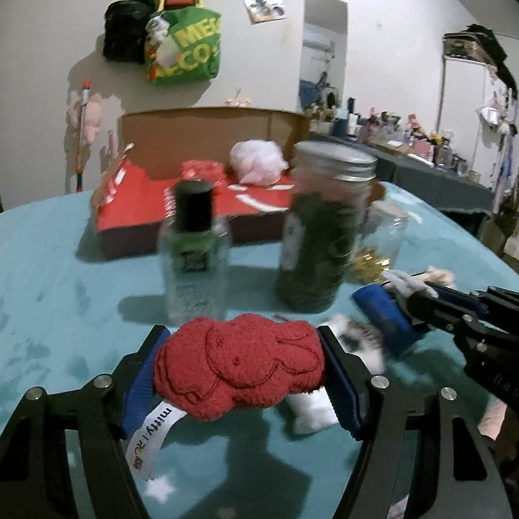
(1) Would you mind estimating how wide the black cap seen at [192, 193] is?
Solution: 2.0 cm.
